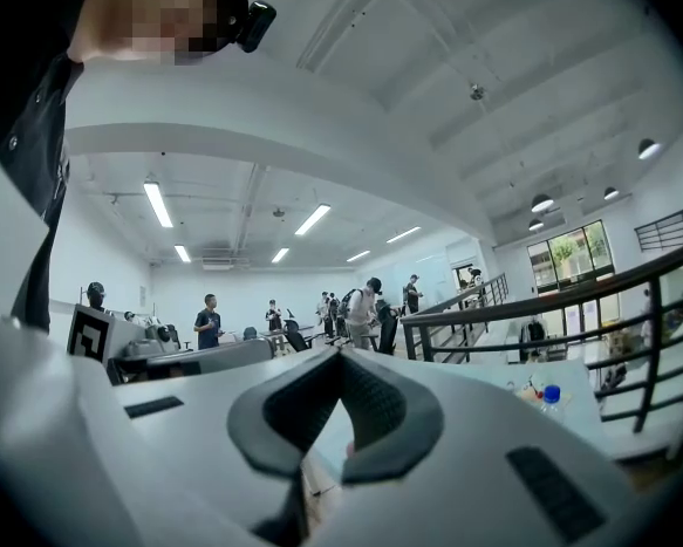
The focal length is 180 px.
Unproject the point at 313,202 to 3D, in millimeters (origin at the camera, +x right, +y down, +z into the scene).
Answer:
(-648, -1626, 3840)

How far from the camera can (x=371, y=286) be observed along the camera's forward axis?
2634 millimetres

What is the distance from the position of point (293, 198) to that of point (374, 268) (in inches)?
149.16

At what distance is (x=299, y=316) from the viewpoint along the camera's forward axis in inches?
239.81

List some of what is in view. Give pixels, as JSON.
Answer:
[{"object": "bottle", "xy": [551, 400]}]

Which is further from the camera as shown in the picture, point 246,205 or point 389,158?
point 246,205

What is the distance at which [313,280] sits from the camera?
254.54 inches

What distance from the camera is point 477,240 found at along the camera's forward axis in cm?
407.4

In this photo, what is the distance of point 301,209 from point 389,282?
12.094 feet

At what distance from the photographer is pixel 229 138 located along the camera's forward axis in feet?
2.450

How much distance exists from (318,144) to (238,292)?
560.1 cm

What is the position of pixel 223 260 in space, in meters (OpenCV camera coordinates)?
(-3.744, -0.377, 5.045)

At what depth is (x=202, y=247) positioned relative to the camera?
186.47 inches

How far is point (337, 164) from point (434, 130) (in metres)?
2.548

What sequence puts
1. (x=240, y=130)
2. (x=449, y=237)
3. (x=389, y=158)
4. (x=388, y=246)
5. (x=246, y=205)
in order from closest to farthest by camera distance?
(x=240, y=130)
(x=389, y=158)
(x=246, y=205)
(x=449, y=237)
(x=388, y=246)

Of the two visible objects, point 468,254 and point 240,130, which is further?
point 468,254

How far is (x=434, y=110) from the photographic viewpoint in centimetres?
189.0

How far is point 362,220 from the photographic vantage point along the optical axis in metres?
5.042
